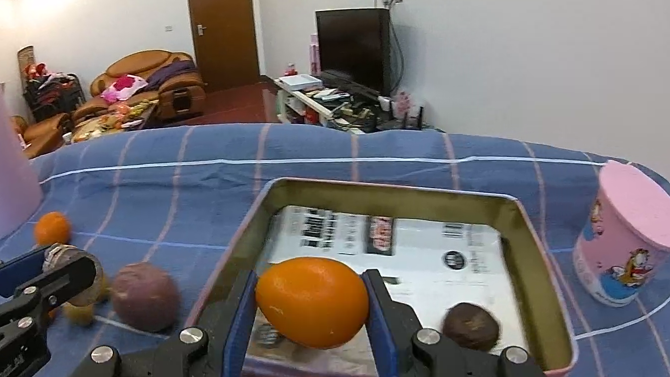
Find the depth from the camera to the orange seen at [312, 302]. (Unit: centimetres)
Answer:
9.4 cm
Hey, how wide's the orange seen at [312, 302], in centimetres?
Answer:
3.9 cm
